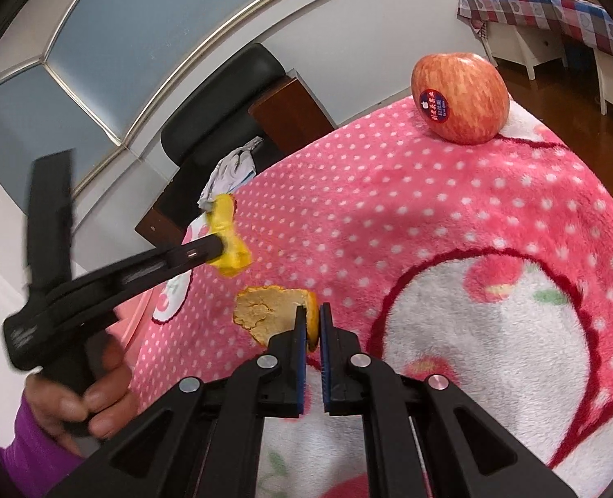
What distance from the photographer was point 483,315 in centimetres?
9.5

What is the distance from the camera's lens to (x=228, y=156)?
1.013 meters

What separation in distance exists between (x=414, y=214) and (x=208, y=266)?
244 millimetres

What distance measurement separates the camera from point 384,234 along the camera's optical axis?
0.165m

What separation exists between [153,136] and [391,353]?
5.820ft

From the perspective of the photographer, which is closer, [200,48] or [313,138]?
[313,138]

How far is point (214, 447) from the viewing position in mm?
41

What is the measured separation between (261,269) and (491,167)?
207 mm

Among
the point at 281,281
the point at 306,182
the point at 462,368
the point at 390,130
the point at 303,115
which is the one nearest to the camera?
the point at 462,368

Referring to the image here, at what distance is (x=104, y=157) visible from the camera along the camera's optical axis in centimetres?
114.8

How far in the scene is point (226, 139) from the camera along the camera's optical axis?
3.751 ft

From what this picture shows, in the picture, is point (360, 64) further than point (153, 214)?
Yes

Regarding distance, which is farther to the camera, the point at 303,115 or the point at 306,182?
the point at 303,115

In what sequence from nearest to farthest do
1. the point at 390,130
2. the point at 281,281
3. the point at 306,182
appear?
the point at 281,281, the point at 390,130, the point at 306,182

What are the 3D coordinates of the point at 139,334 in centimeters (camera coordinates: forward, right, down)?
(30.8, -25.7, 13.0)

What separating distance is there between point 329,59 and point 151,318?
4.728ft

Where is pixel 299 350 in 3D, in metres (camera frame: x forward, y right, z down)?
(0.086, -0.003, 0.037)

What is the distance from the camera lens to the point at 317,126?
2.304ft

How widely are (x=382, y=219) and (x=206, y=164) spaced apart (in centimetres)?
126.3

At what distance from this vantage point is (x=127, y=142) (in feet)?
4.243

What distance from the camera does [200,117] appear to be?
1.120 meters

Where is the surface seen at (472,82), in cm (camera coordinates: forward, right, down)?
(11.4, 11.1, -11.2)

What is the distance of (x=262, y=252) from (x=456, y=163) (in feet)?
0.621
